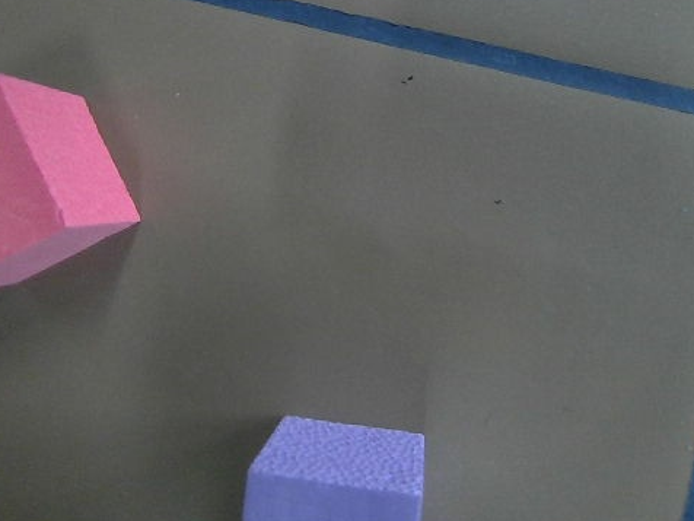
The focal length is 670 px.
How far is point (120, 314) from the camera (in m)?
0.292
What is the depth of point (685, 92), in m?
0.283
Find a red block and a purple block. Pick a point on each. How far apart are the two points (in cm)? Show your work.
Red block: pixel (29, 188), depth ≈ 23.5 cm
Purple block: pixel (324, 479), depth ≈ 22.8 cm
Offset across the image ≈ 14.3 cm
Depth offset = 23.5 − 22.8 = 0.7 cm
Straight-line distance = √(offset across the image² + depth offset²) = √(14.3² + 0.7²) = 14.3 cm
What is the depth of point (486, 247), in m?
0.286
